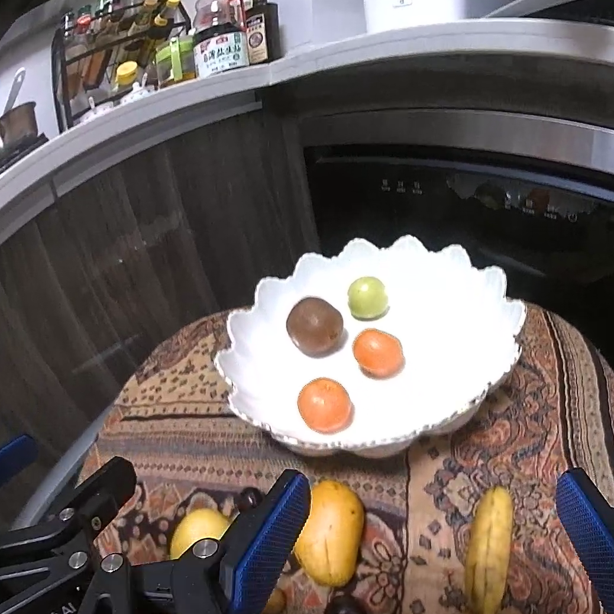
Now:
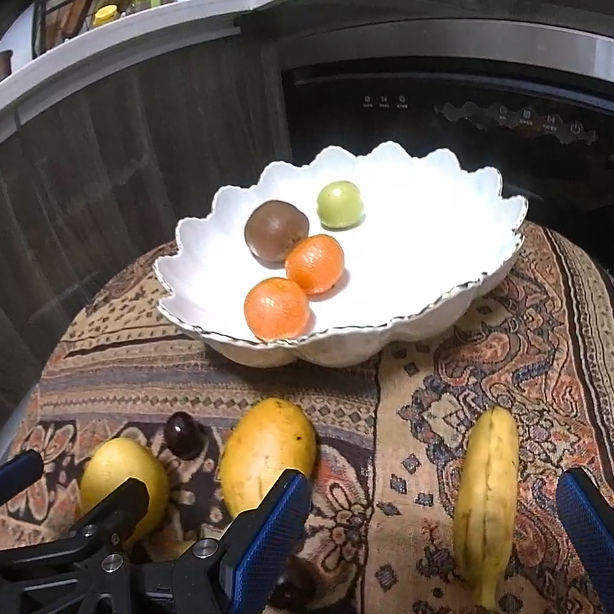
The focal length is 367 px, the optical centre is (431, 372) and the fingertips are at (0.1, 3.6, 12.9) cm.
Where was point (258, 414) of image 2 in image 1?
[320, 494]
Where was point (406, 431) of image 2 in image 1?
[430, 503]
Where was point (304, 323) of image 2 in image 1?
[347, 415]
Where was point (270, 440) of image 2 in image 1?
[331, 515]
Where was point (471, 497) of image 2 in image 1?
[477, 553]
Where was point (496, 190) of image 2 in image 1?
[501, 291]
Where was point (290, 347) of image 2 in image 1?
[343, 447]
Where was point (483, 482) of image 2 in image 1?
[485, 543]
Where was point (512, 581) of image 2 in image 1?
[506, 610]
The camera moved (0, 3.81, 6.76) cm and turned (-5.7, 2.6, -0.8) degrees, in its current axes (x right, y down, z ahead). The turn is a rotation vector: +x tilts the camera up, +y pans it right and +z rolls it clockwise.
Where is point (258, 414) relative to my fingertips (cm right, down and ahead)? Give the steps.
Match in image 1: (320, 494)
Lens distortion: too large to triangulate
Depth ≈ 17.1 cm
Right of the camera ≈ -8.8 cm
Down from the camera ≈ 2.1 cm
From the fingertips = (right, down, depth) − fingertips = (-8.8, 2.1, 17.1) − (0.1, 3.6, 12.9) = (-8.9, -1.5, 4.2) cm
Between the fingers? no
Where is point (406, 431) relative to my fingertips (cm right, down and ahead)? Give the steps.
Match in image 1: (430, 503)
Lens distortion: too large to triangulate
Depth ≈ 20.3 cm
Right of the camera = (x − centre x) × depth / focal length = (406 − 431) × 20.3 / 367 = -1.4 cm
Down from the camera = (y − centre y) × depth / focal length = (431 − 372) × 20.3 / 367 = 3.3 cm
From the fingertips = (right, down, depth) − fingertips = (-1.4, 3.3, 20.3) − (0.1, 3.6, 12.9) = (-1.5, -0.3, 7.4) cm
Between the fingers? no
